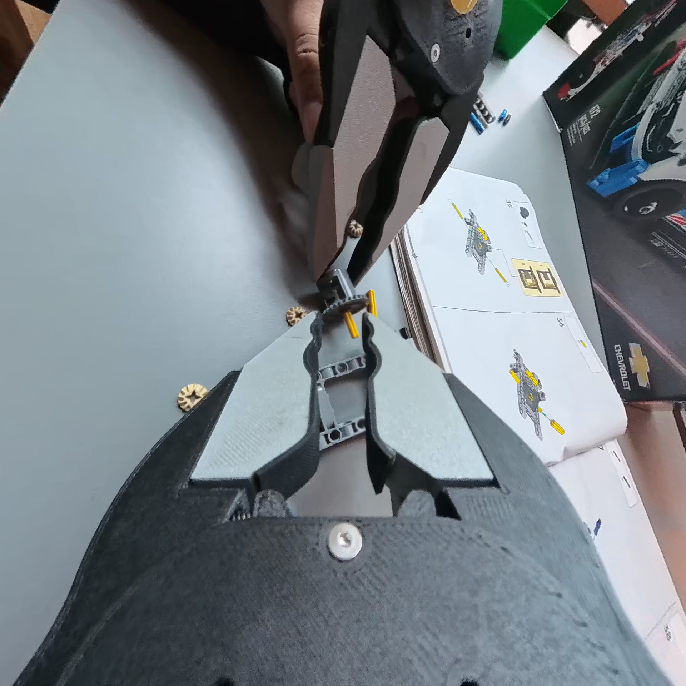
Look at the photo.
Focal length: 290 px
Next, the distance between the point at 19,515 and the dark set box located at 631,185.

53.3 cm.

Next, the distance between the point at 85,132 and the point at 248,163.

8.2 cm.

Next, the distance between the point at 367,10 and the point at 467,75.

6.3 cm.

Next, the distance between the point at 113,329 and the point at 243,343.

5.7 cm.

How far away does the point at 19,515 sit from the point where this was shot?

10.4 cm.

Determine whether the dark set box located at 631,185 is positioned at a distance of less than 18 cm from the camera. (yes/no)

No.

